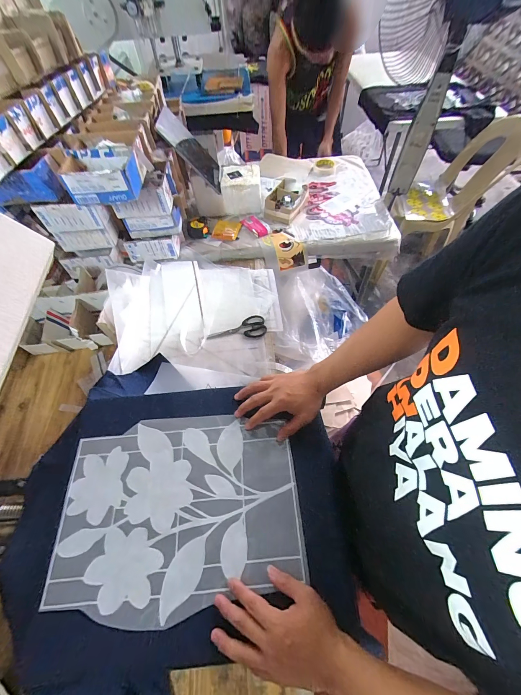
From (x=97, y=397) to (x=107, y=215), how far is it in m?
0.514

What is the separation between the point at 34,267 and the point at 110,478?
39.1 cm

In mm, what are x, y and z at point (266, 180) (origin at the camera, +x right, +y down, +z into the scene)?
(29, -740, 1227)

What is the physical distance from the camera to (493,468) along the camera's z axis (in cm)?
19.7

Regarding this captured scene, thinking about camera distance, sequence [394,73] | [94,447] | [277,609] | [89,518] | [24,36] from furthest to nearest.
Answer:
[394,73], [24,36], [94,447], [89,518], [277,609]

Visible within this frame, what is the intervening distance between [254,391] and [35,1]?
115.6 cm

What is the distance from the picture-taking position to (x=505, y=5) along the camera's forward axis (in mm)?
658

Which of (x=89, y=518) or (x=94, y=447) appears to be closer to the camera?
(x=89, y=518)

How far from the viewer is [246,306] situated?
33.11 inches

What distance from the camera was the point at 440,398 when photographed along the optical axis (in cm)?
24.3

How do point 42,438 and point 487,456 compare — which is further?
point 42,438

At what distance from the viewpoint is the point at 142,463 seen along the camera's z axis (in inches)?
19.31

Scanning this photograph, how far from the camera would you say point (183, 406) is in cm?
54.3

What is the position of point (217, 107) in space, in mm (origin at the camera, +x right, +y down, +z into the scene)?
(-198, -1095, 1263)

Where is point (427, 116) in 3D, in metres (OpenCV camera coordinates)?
(0.538, -0.742, 0.891)

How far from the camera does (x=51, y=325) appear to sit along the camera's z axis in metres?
0.766

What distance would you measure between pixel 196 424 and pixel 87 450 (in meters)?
0.202

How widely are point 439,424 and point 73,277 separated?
3.403 ft

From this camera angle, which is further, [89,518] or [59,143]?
[59,143]

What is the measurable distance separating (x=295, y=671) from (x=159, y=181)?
1.013m

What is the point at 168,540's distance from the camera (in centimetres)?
43.4

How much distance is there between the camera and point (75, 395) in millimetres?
717

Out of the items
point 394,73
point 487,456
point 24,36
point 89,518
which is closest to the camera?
point 487,456
